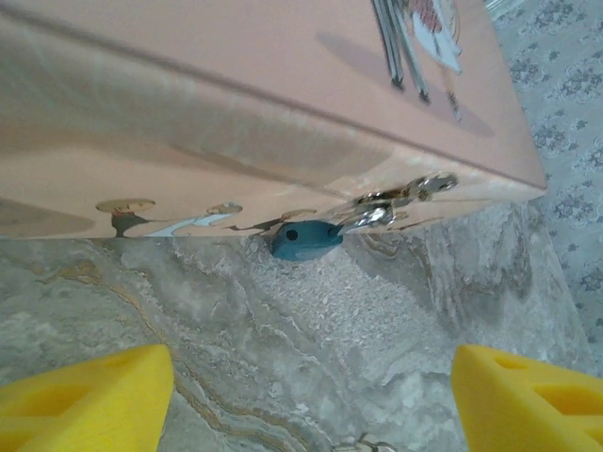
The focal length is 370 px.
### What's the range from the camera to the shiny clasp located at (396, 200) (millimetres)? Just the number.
131

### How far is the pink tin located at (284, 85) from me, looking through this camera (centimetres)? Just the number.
6.4

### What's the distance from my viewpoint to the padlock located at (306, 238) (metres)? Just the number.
0.149

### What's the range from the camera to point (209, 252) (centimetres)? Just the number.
14.2

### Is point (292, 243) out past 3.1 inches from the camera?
yes

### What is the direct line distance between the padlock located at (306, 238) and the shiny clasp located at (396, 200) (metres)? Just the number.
0.039

